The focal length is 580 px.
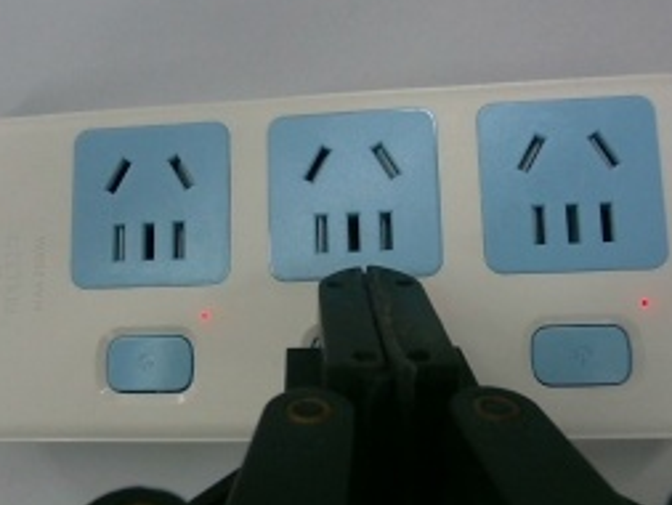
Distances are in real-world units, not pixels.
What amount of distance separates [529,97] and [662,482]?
9.1 cm

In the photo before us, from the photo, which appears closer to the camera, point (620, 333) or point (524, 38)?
point (620, 333)

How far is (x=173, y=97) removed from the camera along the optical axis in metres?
0.154

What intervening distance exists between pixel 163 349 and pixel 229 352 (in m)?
0.014

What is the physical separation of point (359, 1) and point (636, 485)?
137 mm

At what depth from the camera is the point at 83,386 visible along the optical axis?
0.113m

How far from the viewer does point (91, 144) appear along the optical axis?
0.121 metres

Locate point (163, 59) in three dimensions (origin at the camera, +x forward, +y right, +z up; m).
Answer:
(0.156, -0.047, 0.052)

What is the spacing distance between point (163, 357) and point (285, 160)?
0.152 ft

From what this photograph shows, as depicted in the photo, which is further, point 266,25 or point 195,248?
point 266,25

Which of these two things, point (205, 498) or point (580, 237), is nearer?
point (205, 498)

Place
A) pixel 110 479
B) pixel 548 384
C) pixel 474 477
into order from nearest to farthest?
pixel 474 477, pixel 548 384, pixel 110 479

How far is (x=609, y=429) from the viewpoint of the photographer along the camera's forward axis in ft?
0.348

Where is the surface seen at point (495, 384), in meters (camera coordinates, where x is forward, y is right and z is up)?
(0.108, 0.030, -0.025)

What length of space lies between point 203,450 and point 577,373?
8.7cm

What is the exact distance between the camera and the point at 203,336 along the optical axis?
113 millimetres

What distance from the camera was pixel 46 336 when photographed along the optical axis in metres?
0.115

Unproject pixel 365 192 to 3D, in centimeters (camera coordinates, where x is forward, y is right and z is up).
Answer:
(11.5, 0.6, 1.2)

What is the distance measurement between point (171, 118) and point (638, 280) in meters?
0.099

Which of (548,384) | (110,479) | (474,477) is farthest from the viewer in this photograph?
(110,479)

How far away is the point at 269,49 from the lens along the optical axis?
155mm

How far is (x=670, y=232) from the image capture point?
0.111 meters

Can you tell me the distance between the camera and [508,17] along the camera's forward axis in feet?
0.500
